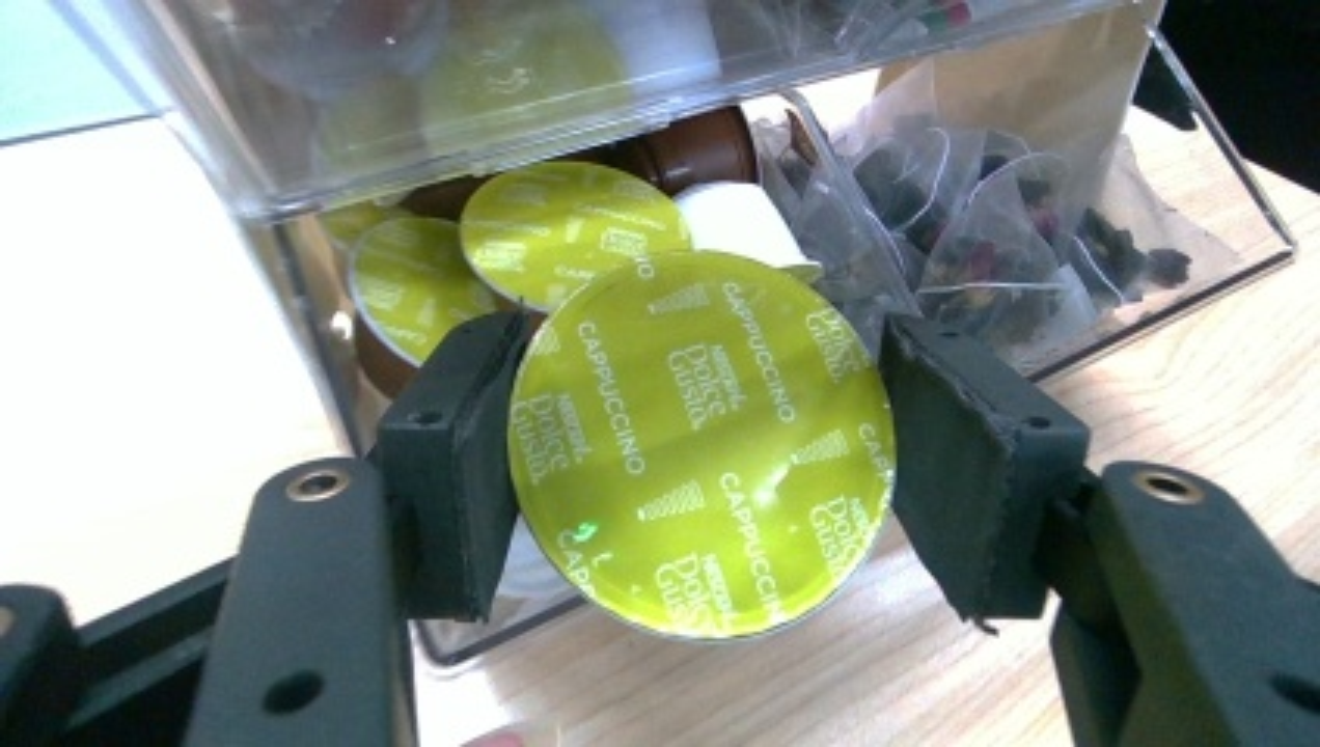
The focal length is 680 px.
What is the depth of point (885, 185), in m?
0.221
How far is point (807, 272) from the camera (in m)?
0.178
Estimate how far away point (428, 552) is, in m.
0.071
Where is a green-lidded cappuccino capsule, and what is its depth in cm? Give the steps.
Location: (702, 421)
Opposite edges: (702, 253), (702, 636)
Size in pixels = 636 - 253 = 383 px
Real size ~ 4.7 cm
Distance from the camera = focal length * real size / size in pixels = 680 * 4.7 / 383 = 8.3 cm
